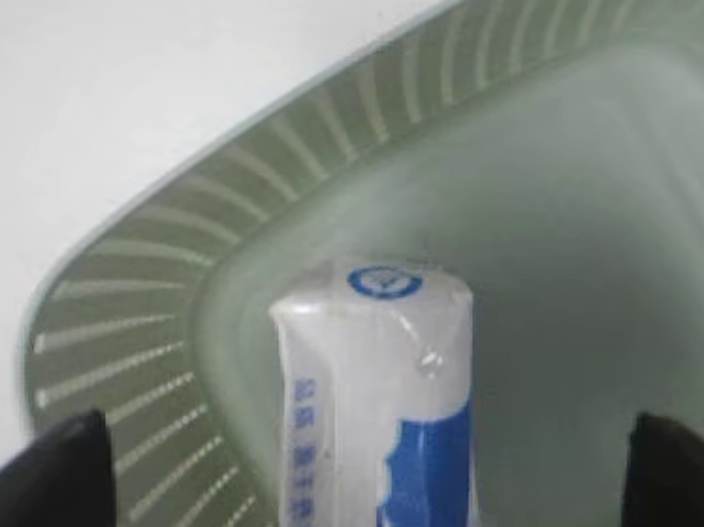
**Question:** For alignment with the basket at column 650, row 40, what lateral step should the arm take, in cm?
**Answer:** 8.2 right

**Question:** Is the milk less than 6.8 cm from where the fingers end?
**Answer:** Yes

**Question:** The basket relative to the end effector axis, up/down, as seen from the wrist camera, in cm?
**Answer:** 3.3 up

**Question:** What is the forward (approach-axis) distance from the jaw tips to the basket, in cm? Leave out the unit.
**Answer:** 16.8

